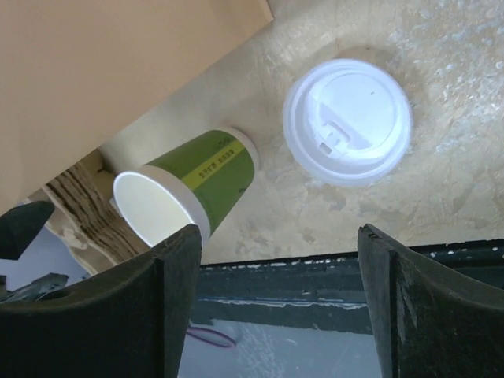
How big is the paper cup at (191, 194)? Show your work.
True size ≈ 12.7 cm
Edge pixels: (129, 224), (259, 162)
Size in the image = sqrt((259 - 129)^2 + (224 - 162)^2) = 144 px
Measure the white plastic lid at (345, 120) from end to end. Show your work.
True size ≈ 9.2 cm
Edge pixels: (302, 77), (392, 167)
Size in the image = sqrt((392 - 302)^2 + (167 - 77)^2) = 127 px
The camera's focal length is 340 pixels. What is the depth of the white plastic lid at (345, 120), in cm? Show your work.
Distance from the camera = focal length * true size / size in the image = 340 * 9.2 / 127 = 24.6 cm
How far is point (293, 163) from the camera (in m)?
0.315
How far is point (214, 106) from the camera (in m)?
0.321
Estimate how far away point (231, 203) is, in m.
0.295
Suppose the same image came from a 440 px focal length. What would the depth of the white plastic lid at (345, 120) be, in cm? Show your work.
Distance from the camera = focal length * true size / size in the image = 440 * 9.2 / 127 = 31.9 cm
